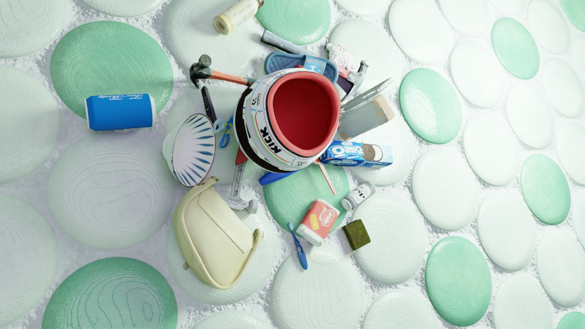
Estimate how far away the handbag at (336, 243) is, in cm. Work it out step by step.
Edges: (310, 259), (367, 230)
Physical size across the line of sight ≈ 17.5 cm
Apparent size = √((367 − 310)² + (259 − 230)²) = 64 px
Focal length ≈ 420 px
Distance = focal length × physical size ÷ apparent size = 420 × 17.5 ÷ 64 = 114.8 cm
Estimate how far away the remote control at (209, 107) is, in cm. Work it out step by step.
Edges: (202, 86), (213, 123)
Physical size across the line of sight ≈ 9.9 cm
Apparent size = √((213 − 202)² + (123 − 86)²) = 39 px
Distance = focal length × physical size ÷ apparent size = 420 × 9.9 ÷ 39 = 106.6 cm
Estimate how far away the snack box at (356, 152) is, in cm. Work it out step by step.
Edges: (321, 154), (393, 161)
Physical size across the line of sight ≈ 20.9 cm
Apparent size = √((393 − 321)² + (161 − 154)²) = 72 px
Distance = focal length × physical size ÷ apparent size = 420 × 20.9 ÷ 72 = 121.9 cm
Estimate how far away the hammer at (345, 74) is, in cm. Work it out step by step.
Edges: (260, 40), (365, 73)
Physical size across the line of sight ≈ 32.2 cm
Apparent size = √((365 − 260)² + (73 − 40)²) = 110 px
Distance = focal length × physical size ÷ apparent size = 420 × 32.2 ÷ 110 = 122.9 cm
